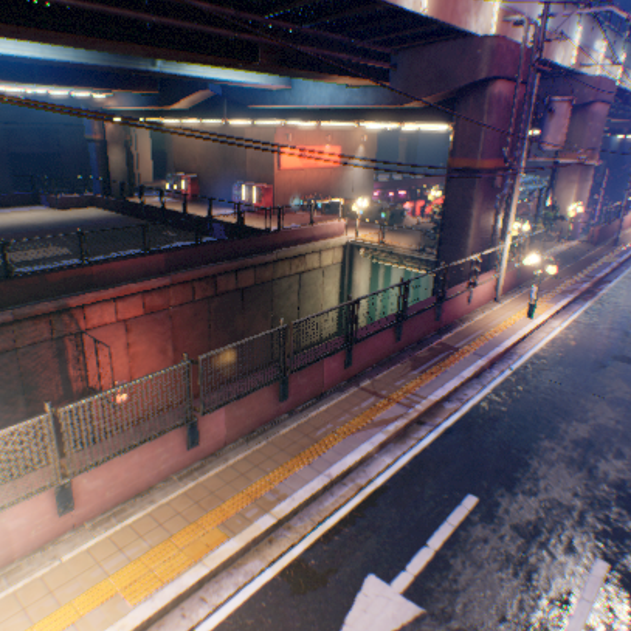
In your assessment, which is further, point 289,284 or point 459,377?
point 289,284

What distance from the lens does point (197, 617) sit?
6.67 metres

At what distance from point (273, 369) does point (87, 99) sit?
34.1m

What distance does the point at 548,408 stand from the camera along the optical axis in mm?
12243

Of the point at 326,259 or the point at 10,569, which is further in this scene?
the point at 326,259

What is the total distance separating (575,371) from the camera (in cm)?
1425

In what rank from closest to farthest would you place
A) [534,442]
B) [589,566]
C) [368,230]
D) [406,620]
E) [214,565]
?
[406,620] < [214,565] < [589,566] < [534,442] < [368,230]

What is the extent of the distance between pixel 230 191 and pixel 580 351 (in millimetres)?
28718

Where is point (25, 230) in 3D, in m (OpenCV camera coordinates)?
(-16.47, -4.86, 27.72)

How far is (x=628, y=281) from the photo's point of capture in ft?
77.0

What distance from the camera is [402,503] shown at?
8.93 metres

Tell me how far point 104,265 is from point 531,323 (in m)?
15.4

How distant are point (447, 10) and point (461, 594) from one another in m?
16.3

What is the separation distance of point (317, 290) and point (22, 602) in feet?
73.9

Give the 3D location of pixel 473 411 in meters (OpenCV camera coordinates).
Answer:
(3.77, 2.29, 11.96)

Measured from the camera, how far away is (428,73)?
744 inches

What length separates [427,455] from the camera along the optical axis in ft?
33.8

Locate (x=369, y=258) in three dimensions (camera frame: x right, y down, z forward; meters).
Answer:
(3.16, -3.37, 29.07)

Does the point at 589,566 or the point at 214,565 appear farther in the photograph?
the point at 589,566

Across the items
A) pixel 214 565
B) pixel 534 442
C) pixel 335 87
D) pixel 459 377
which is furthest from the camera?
pixel 335 87

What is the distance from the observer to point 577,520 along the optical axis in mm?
8734

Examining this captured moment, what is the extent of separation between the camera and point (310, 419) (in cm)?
1096

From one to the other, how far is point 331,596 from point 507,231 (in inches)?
575
